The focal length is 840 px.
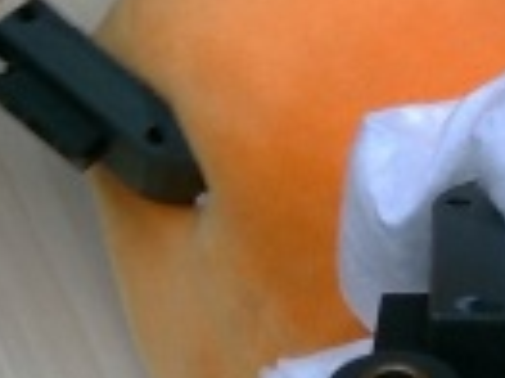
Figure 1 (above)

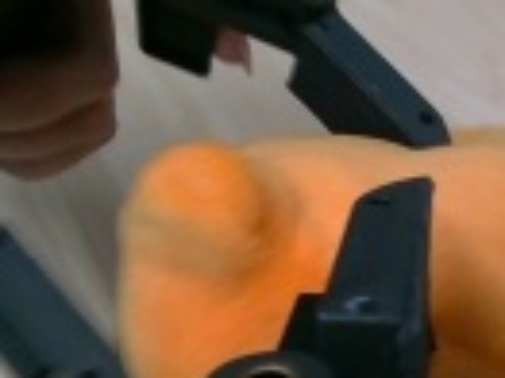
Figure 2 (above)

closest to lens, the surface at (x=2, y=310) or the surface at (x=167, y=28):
the surface at (x=2, y=310)
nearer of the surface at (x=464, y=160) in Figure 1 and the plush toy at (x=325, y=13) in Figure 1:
the surface at (x=464, y=160) in Figure 1
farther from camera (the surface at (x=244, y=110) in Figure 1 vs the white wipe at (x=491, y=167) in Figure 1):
the surface at (x=244, y=110) in Figure 1
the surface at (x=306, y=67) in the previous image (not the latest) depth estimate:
4 inches
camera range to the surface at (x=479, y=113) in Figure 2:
11 inches
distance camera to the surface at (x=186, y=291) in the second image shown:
5 inches
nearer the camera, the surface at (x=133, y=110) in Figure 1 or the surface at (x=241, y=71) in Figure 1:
the surface at (x=241, y=71) in Figure 1
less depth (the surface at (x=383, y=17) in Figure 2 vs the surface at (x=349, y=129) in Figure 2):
the surface at (x=349, y=129) in Figure 2
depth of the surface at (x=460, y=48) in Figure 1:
4 inches
